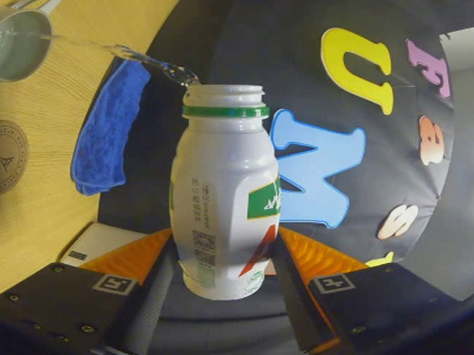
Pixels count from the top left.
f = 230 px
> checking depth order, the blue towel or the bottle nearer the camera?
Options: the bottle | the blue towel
the bottle
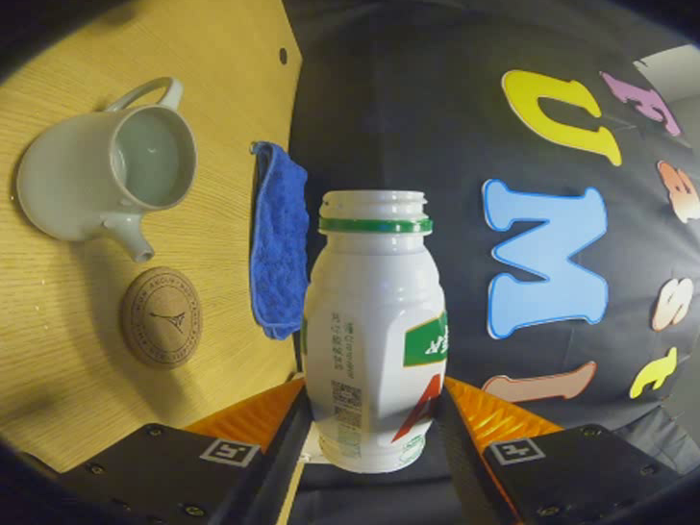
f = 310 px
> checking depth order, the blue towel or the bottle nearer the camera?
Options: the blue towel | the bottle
the bottle
